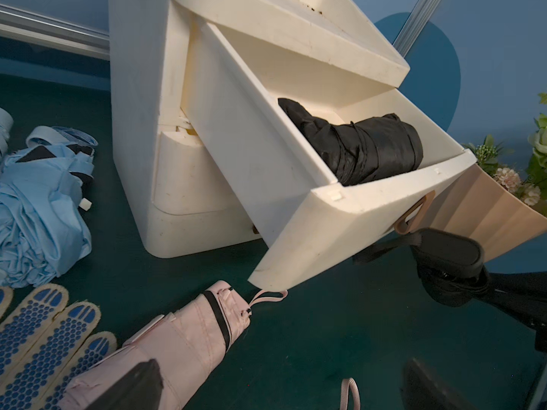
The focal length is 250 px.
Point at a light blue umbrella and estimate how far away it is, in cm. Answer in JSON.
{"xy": [19, 238], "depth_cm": 19.7}
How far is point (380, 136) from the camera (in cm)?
22.6
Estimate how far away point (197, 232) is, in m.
0.28
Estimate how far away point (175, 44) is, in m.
0.16
